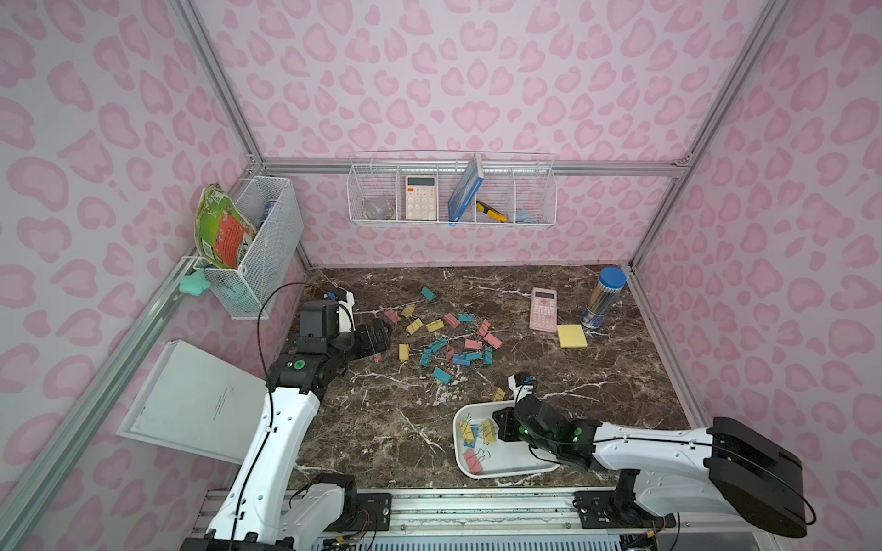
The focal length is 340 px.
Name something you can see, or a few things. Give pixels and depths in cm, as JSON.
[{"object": "blue binder clip", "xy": [474, 430], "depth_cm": 84.3}, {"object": "yellow sticky note pad", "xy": [569, 336], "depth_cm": 103.5}, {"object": "pink calculator", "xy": [543, 310], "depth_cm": 108.2}, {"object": "pencil jar blue lid", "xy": [611, 281], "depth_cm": 91.3}]
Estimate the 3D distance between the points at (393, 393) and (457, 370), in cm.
18.7
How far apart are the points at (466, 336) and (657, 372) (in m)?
0.544
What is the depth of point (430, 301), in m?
1.131
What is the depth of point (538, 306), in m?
1.092
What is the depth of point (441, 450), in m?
0.835
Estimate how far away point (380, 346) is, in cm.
68.6
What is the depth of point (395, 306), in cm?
111.8
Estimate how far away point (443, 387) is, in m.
0.938
